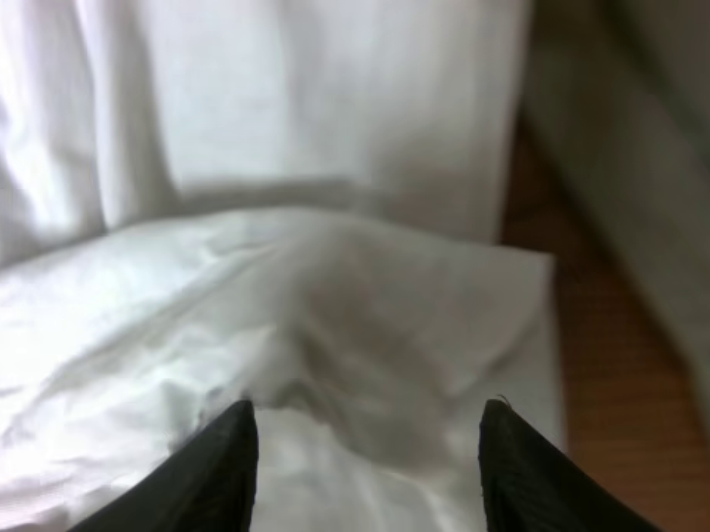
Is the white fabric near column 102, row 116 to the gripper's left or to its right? left
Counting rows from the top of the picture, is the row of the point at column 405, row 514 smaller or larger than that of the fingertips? larger
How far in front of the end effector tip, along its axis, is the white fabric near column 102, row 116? 0.080m
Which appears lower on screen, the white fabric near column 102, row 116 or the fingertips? the fingertips
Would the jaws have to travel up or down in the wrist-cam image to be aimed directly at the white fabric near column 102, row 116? up
